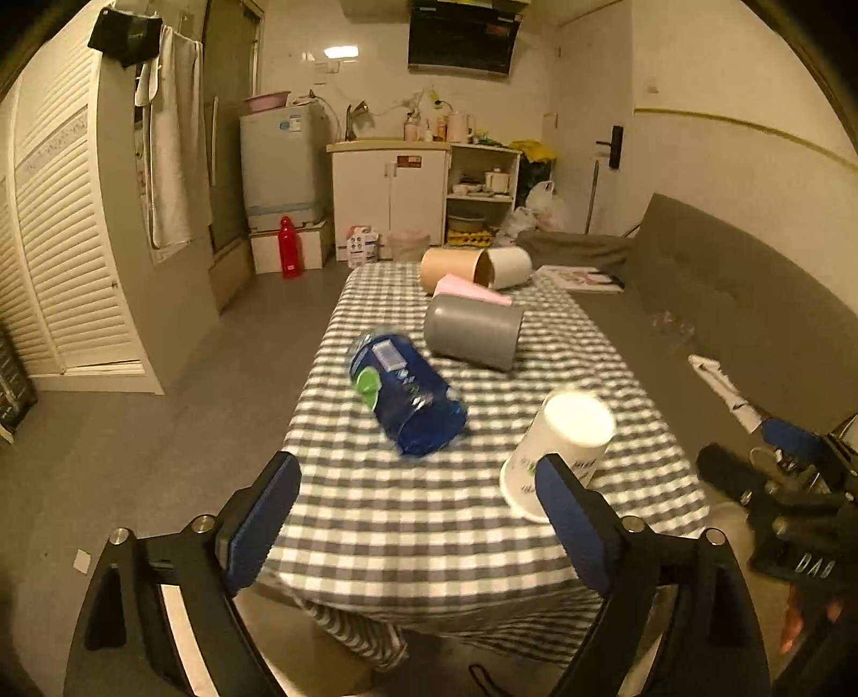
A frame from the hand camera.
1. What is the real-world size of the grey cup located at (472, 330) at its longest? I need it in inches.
4.0 in.
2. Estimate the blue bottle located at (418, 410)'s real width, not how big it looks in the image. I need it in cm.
5.7 cm.
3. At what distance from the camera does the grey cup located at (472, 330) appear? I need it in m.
0.336 m.
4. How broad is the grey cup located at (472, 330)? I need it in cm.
6.6 cm.
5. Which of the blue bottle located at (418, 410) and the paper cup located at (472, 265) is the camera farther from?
The paper cup.
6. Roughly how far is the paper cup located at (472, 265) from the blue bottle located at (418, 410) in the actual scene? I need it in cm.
28.2 cm.
